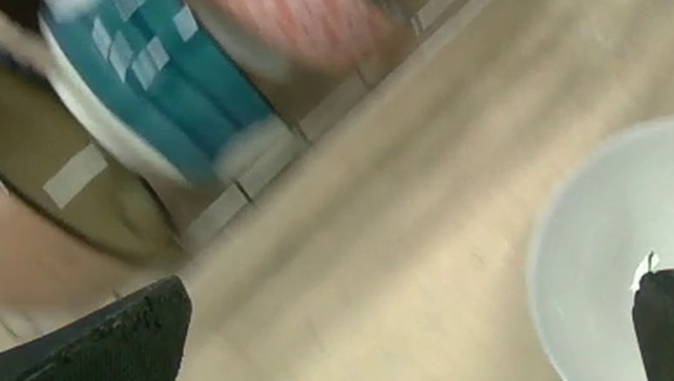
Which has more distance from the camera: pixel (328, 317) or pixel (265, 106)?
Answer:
pixel (328, 317)
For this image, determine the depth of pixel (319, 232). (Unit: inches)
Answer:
15.3
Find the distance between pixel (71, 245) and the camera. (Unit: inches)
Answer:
11.5
